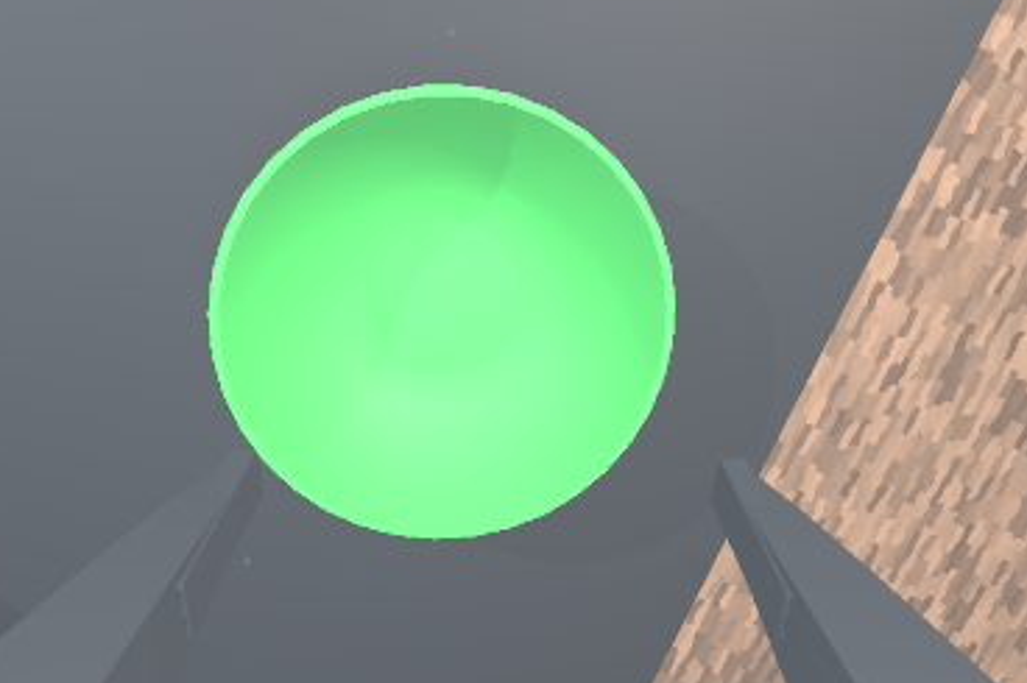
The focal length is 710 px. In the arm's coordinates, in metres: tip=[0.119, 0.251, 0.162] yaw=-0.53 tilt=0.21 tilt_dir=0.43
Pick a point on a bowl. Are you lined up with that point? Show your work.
Bowl: at (442, 310)
Going straight down, the gripper lands at: (449, 329)
Error right in the picture ≈ -0.002 m
Error up in the picture ≈ 0.007 m
Picture right, in the arm's axes = (cos(yaw), sin(yaw)) = (cos(-0.53), sin(-0.53)) = (0.863, -0.506)
Picture up, in the arm's axes = (-sin(yaw), cos(yaw)) = (0.506, 0.863)
Move = error right · picture right + error up · picture up = -0.002 · (0.863, -0.506) + 0.007 · (0.506, 0.863) = (0.002, 0.007) m
Goal = tip + move = (0.119, 0.251) + (0.002, 0.007) = (0.121, 0.258) m
Length of the move = √(0.002² + 0.007²) = 0.007 m
Lined up (within 0.02 m)? 0.007 < 0.02, so yes
